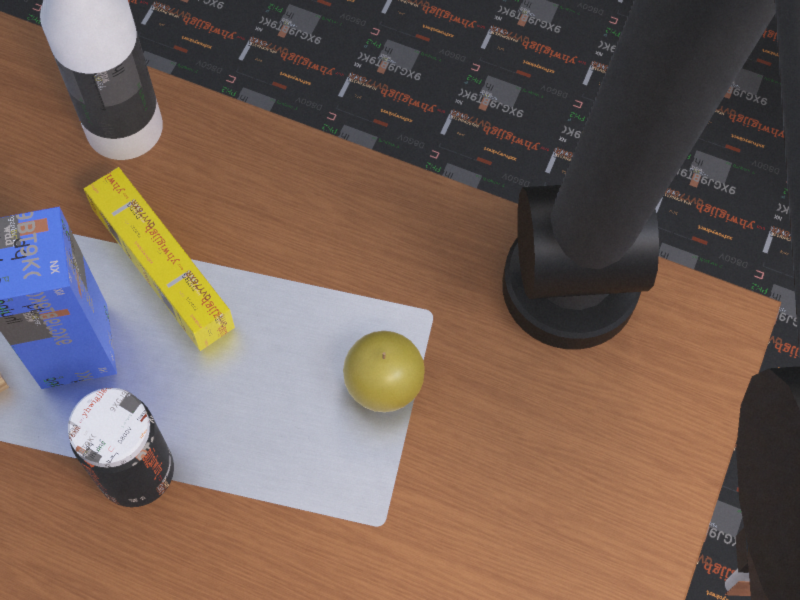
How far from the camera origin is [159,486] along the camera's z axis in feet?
3.569

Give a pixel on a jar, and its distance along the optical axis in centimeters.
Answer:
(121, 447), 99.3 centimeters

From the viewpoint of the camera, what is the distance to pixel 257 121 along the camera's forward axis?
4.162 ft

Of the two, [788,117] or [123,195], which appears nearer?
[788,117]

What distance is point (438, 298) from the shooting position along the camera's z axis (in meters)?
1.194

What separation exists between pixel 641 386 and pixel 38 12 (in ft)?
4.730

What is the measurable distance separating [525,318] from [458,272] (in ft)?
0.290

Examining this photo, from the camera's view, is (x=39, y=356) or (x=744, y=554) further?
(x=39, y=356)

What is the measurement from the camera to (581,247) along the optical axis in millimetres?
1026

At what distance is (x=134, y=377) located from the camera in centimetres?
115.7

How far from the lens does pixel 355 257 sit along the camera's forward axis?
1210 mm

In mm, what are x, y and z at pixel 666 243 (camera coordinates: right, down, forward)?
(424, -90, 2027)

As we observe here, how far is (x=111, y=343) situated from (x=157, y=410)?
3.00 inches

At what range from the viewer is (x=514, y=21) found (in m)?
2.194

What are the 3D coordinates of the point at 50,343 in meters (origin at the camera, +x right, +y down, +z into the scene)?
(-0.292, 0.036, 1.066)

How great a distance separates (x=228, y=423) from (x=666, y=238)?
1081 mm

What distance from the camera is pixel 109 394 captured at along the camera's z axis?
1011 millimetres

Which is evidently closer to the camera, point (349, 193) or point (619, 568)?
point (619, 568)
